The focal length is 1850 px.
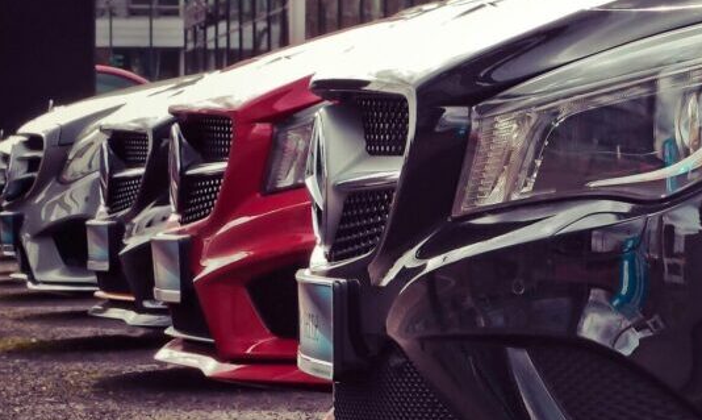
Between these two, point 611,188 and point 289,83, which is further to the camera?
point 289,83

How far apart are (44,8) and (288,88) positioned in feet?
42.8

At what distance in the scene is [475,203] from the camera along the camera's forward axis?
10.1ft

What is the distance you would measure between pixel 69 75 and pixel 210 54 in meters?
31.8

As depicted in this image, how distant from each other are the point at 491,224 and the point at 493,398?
28cm

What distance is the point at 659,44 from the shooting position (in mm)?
2976

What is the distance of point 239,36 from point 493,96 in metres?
41.6

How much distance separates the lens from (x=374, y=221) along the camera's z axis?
358cm

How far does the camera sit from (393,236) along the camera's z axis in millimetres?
3257

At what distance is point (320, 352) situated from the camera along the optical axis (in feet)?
12.0

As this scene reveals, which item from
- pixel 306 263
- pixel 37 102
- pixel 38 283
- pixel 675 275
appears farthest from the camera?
pixel 37 102

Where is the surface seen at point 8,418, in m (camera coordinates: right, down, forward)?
(-1.10, 0.66, 5.91)

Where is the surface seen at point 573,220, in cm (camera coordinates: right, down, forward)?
(34, 2, 285)

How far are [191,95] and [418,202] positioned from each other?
266 cm

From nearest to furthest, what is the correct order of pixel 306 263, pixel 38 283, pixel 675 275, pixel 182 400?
pixel 675 275 → pixel 306 263 → pixel 182 400 → pixel 38 283

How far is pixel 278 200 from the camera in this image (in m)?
5.06

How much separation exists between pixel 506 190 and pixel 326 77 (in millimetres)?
868

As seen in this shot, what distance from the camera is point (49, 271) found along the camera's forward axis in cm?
842

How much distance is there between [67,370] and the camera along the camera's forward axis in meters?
7.25

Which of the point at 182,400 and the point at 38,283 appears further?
the point at 38,283

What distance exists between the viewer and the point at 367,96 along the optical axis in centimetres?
368

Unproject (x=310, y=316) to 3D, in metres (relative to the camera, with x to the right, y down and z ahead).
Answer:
(-0.08, 0.21, 3.70)

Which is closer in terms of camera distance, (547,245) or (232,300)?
(547,245)
